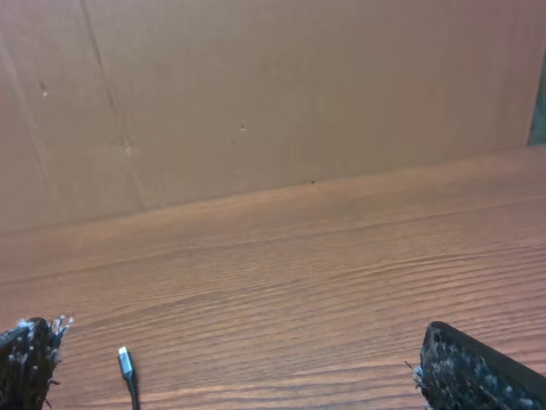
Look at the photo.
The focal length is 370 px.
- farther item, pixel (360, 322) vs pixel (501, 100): Pixel (501, 100).
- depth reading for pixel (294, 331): 343 mm.
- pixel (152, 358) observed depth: 332 mm.
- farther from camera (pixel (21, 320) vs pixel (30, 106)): Pixel (30, 106).
